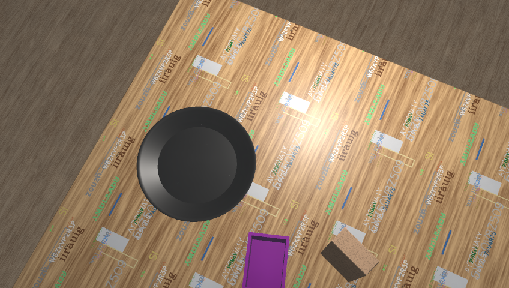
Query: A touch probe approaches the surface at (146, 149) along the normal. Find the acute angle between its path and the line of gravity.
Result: 26 degrees
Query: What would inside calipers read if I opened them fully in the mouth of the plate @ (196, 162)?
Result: 22 centimeters
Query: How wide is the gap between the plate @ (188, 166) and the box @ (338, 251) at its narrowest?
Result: 17 centimeters
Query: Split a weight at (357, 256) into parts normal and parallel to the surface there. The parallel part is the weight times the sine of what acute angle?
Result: 0 degrees
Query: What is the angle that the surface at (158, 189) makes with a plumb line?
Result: 66 degrees
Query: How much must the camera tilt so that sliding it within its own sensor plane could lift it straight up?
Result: 72 degrees
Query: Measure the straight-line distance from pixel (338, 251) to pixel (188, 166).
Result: 35 centimeters
